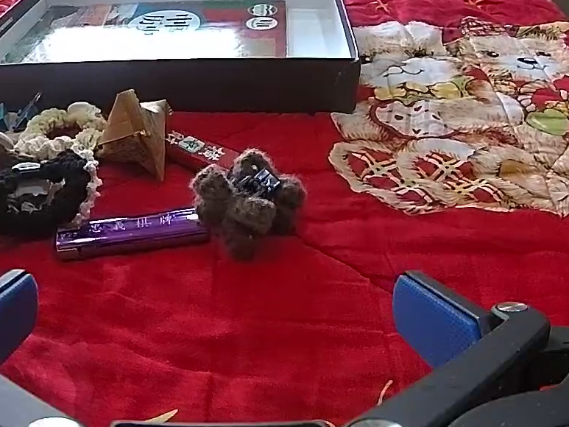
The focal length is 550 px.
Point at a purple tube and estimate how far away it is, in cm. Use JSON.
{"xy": [108, 236], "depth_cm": 27.9}
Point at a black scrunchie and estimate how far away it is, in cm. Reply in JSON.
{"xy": [14, 213], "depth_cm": 28.1}
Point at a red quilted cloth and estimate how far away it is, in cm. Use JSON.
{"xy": [280, 336], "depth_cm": 23.0}
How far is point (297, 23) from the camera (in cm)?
51.2
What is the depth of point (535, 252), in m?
0.256
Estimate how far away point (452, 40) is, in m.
0.483
